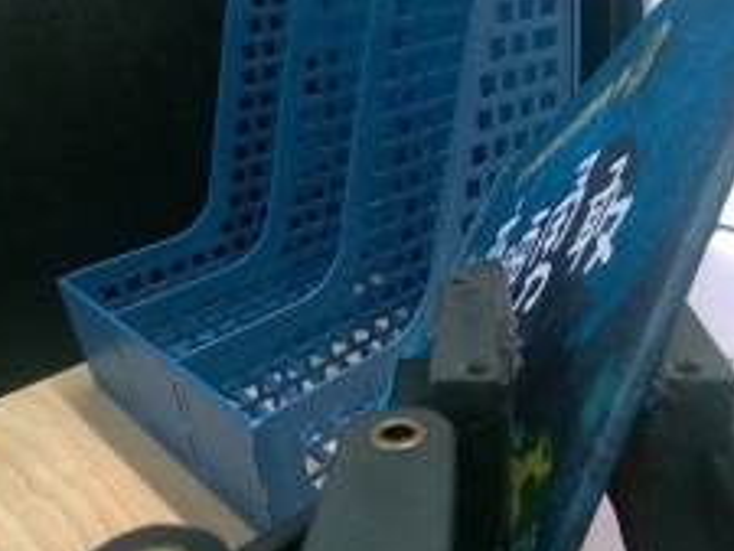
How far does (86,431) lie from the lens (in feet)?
1.686

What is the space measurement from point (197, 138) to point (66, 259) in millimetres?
301

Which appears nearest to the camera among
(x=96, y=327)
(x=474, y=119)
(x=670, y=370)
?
(x=670, y=370)

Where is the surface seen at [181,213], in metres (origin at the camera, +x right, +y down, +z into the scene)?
(-0.331, -0.113, 1.377)

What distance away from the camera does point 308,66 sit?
515 mm

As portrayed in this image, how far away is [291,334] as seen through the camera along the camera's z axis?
17.75 inches

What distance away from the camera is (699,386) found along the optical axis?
0.227ft

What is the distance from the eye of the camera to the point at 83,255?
4.239 ft

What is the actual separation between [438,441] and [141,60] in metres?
1.302

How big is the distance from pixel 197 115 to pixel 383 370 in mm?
1054

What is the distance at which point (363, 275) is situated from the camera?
18.67 inches

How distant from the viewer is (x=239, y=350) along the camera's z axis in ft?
1.422

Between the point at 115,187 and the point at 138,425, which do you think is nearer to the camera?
the point at 138,425

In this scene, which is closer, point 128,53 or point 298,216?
point 298,216

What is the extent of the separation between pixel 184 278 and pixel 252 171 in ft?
0.332

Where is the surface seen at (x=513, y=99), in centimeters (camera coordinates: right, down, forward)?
(8.4, -10.0, 39.7)

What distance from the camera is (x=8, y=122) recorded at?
1176 mm

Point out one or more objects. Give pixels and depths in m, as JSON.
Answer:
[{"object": "blue rack", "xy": [327, 282], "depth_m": 0.457}]
